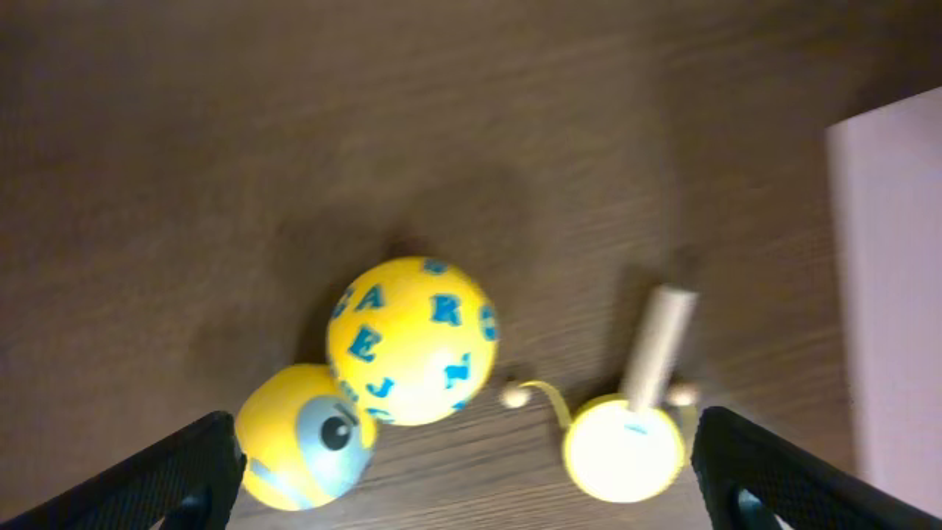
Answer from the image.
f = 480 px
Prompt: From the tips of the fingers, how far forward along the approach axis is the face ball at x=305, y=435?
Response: Only counting the approach direction, the face ball at x=305, y=435 is forward of the fingertip plane by 6.1 cm.

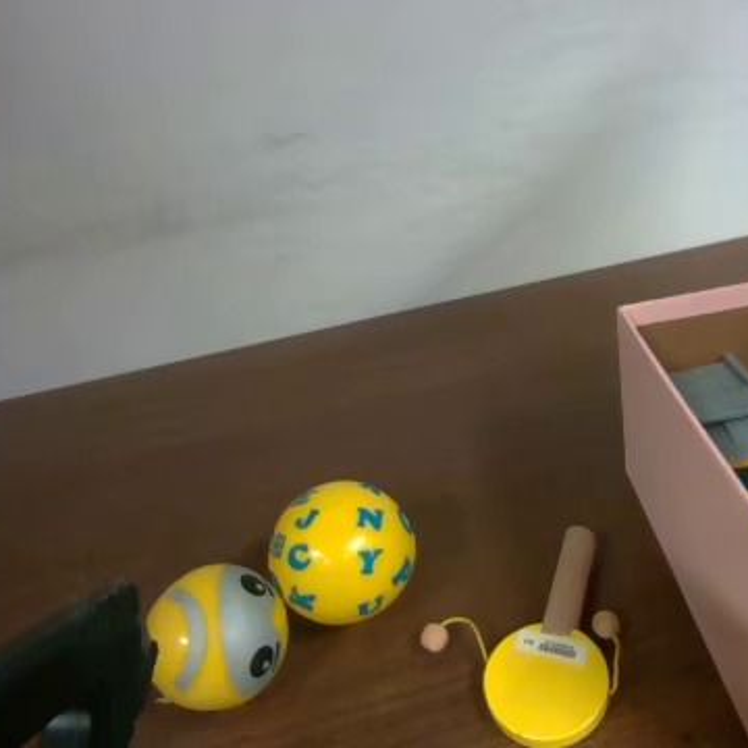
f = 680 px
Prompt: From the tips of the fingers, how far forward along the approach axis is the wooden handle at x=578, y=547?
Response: Only counting the approach direction, the wooden handle at x=578, y=547 is forward of the fingertip plane by 17.6 cm.

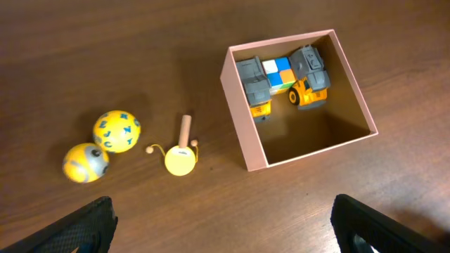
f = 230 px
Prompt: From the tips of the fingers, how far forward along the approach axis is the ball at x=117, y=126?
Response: Only counting the approach direction, the ball at x=117, y=126 is forward of the fingertip plane by 22.4 cm.

